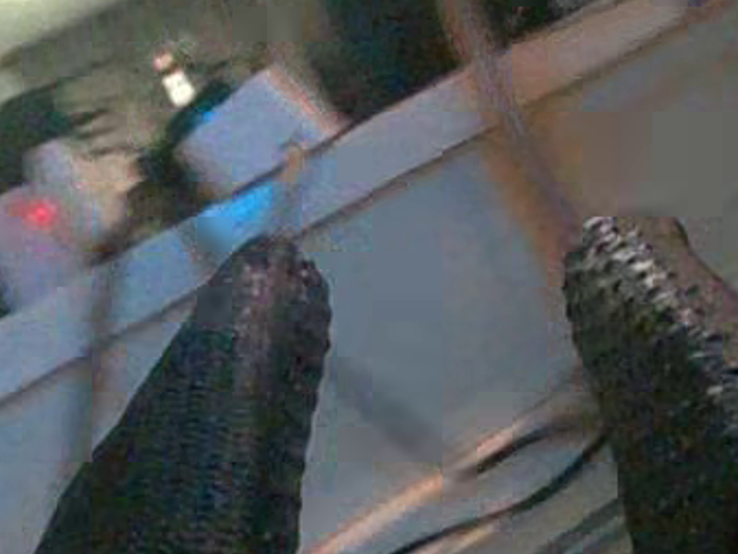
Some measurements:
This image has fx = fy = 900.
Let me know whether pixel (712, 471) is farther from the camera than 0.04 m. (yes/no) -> yes
